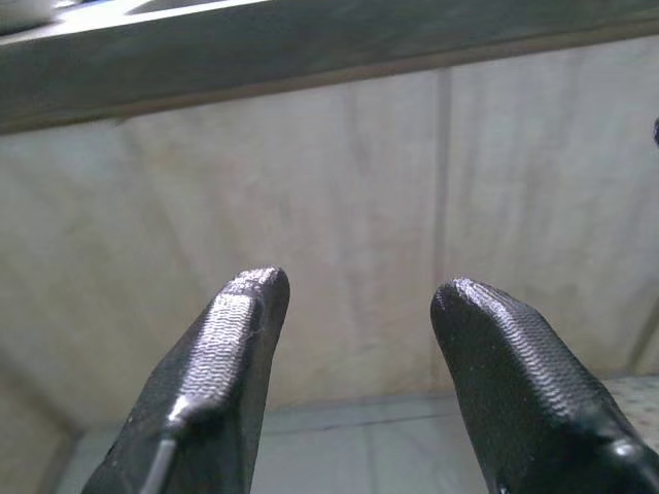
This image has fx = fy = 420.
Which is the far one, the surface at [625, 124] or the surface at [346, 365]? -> the surface at [346, 365]
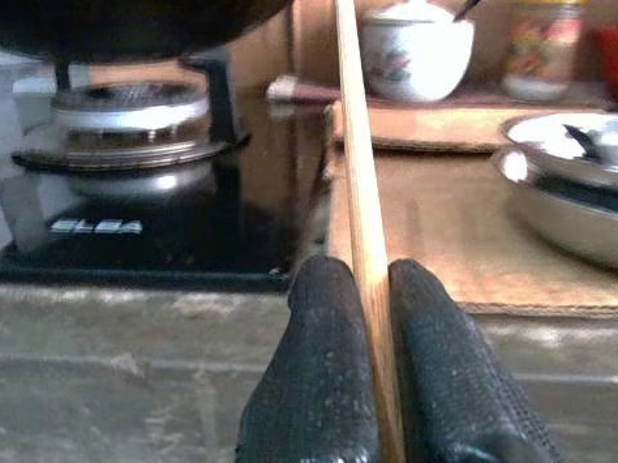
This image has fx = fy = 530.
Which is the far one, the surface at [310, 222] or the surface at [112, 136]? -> the surface at [112, 136]
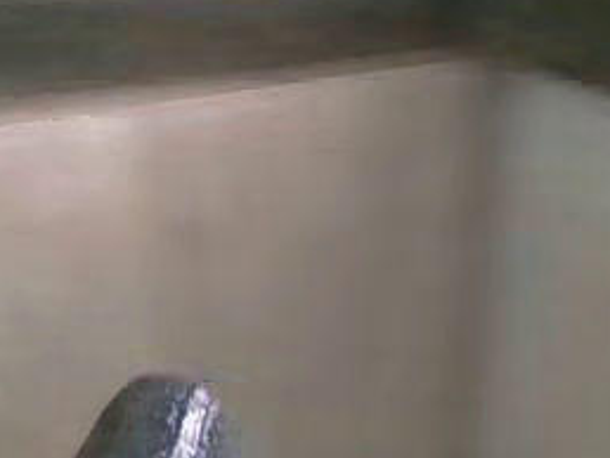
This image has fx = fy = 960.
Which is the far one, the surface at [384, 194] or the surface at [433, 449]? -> the surface at [433, 449]
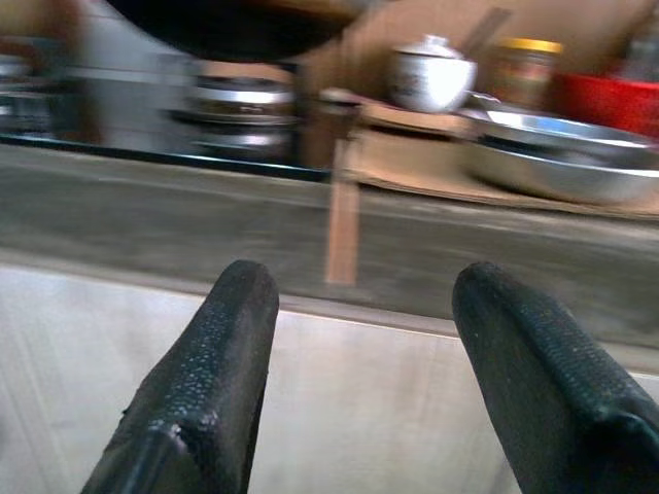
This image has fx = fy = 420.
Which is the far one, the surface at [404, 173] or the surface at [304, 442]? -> the surface at [304, 442]
